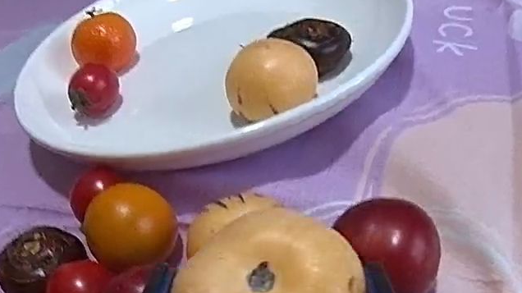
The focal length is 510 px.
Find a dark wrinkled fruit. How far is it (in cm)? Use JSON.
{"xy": [325, 40], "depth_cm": 27.3}
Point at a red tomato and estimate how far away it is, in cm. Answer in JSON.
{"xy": [389, 233], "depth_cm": 15.6}
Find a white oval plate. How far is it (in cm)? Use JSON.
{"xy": [193, 14], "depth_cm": 38.8}
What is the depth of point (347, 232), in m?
0.162
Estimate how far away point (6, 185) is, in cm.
27.9
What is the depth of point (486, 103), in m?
0.249
